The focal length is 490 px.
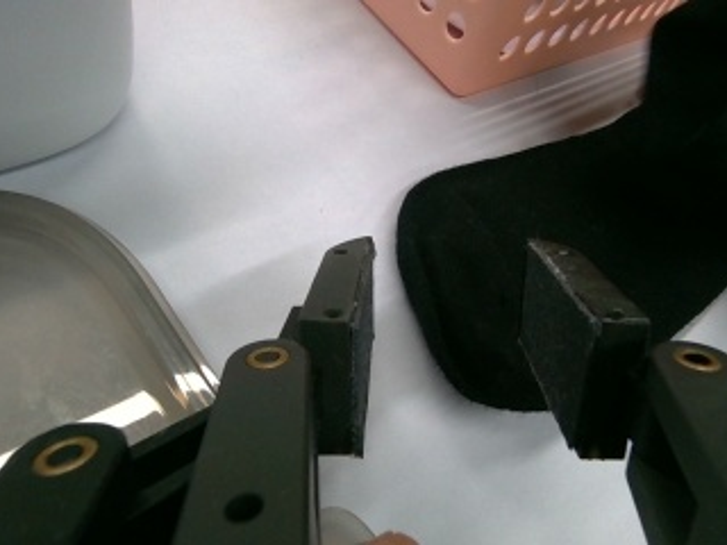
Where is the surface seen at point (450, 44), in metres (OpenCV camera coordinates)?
(0.030, -0.079, 0.168)

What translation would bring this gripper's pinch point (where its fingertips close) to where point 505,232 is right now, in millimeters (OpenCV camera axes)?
(25, -14, 36)

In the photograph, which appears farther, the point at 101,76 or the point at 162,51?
the point at 162,51

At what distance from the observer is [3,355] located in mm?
98

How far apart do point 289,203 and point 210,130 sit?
0.031 meters

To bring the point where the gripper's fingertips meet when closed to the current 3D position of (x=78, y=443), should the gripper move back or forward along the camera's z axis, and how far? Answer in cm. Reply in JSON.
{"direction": "back", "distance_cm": 5.1}

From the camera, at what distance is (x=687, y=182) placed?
0.536 feet

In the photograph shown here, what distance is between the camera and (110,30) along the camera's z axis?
10.8cm

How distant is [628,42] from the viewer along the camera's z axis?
233 millimetres

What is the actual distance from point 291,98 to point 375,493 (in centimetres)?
11.7

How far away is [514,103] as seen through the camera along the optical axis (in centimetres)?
18.9

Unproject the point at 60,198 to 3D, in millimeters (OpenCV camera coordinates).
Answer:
(-70, -17, 120)

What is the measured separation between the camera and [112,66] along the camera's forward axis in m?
0.116

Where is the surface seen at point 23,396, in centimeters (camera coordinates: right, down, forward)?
(-6.2, 2.3, 9.5)

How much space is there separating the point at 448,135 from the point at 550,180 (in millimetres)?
38

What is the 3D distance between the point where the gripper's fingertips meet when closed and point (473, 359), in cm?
2.4

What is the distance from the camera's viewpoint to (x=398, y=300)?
13.0 cm

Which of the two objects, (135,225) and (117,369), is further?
(135,225)

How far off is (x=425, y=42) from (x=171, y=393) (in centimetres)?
14.4

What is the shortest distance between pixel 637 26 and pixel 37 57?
0.241 meters

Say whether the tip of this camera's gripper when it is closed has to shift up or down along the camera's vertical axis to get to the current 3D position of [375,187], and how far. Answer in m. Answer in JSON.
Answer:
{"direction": "up", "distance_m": 0.027}

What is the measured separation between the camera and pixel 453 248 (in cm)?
13.5

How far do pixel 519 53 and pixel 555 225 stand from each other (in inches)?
2.61

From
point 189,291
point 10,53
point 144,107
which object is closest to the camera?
point 10,53

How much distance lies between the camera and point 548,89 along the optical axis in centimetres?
20.0

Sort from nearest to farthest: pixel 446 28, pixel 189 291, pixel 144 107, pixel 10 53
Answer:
pixel 10 53
pixel 189 291
pixel 144 107
pixel 446 28

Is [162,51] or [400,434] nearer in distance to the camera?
[400,434]
